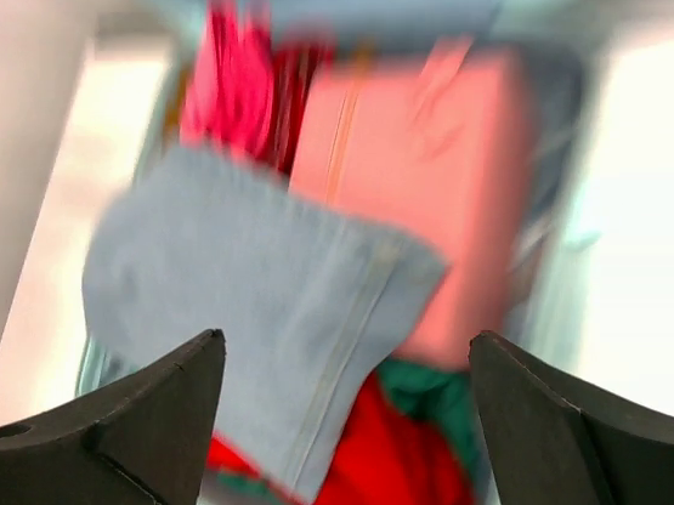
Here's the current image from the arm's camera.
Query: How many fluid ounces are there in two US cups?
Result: There are 16 US fluid ounces in two US cups.
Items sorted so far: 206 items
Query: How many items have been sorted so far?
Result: A total of 206 items have been sorted so far.
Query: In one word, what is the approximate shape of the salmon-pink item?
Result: Rectangular
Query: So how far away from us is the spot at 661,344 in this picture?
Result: 33.8 cm
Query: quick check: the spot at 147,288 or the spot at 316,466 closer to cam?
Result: the spot at 316,466
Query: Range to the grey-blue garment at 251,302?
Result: 31.4 cm
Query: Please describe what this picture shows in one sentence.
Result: A blurry view between two dark gripper fingers shows a container holding a grey-blue cloth, a salmon-pink item, and red, pink and green fabrics.
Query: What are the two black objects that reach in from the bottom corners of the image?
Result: The fingers of a gripper
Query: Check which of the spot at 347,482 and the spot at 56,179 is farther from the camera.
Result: the spot at 56,179
